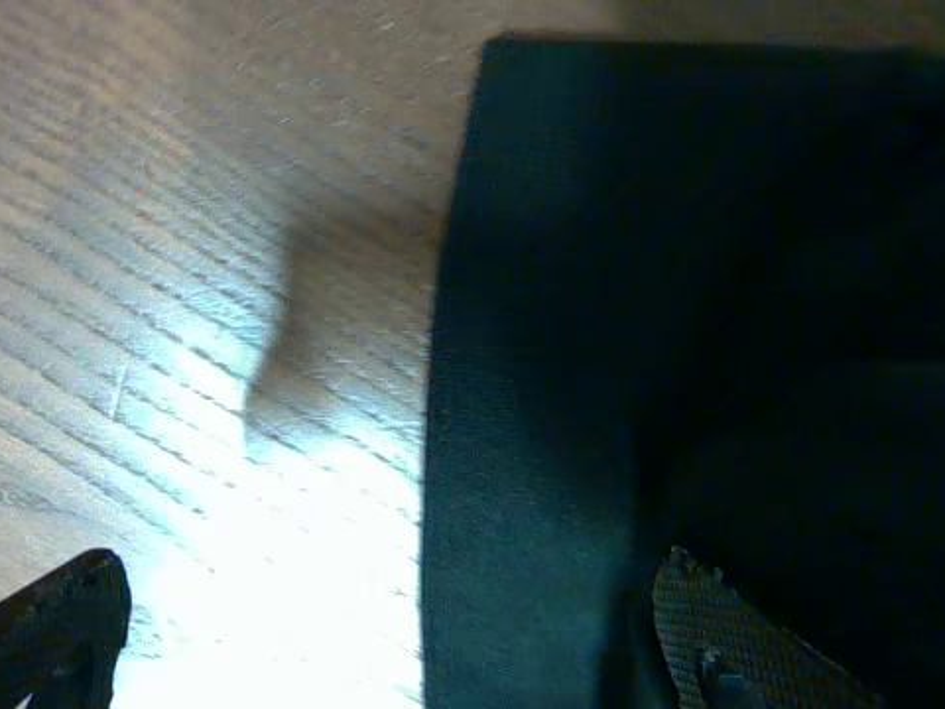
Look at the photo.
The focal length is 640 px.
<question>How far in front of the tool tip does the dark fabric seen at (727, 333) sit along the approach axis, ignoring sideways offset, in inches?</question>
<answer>1.5 inches</answer>
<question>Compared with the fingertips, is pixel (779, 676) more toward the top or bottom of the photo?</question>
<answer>bottom</answer>
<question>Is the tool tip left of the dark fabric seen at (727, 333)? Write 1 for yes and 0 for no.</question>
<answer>1</answer>
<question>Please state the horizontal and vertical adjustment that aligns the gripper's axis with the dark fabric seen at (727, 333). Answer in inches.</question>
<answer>right 2.5 inches, then up 0.9 inches</answer>
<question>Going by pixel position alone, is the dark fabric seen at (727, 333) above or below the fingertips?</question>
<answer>above</answer>
